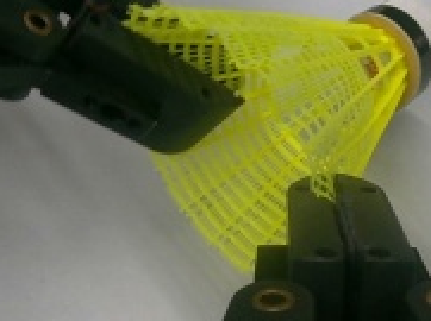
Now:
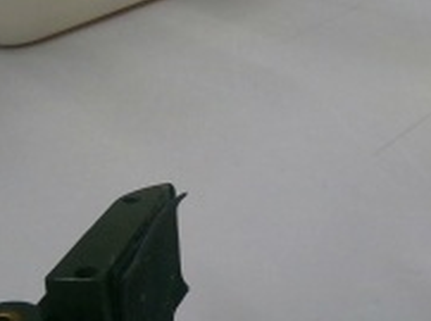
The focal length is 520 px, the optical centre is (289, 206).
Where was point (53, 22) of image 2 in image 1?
out of view
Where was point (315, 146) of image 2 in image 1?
out of view
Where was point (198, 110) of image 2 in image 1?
hidden
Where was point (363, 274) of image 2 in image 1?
out of view
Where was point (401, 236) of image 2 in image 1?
out of view
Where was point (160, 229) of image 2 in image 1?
on the gripper
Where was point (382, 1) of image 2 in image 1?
out of view
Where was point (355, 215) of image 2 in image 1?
out of view
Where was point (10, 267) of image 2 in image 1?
out of view
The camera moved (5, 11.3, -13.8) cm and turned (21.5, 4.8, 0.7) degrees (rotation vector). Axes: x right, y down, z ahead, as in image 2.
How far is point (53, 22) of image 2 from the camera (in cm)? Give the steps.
Match in image 1: out of view, so can't triangulate
Depth by eye ≈ 34.4 cm
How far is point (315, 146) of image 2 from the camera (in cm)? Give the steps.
Match in image 1: out of view, so can't triangulate
Depth by eye ≈ 23.1 cm
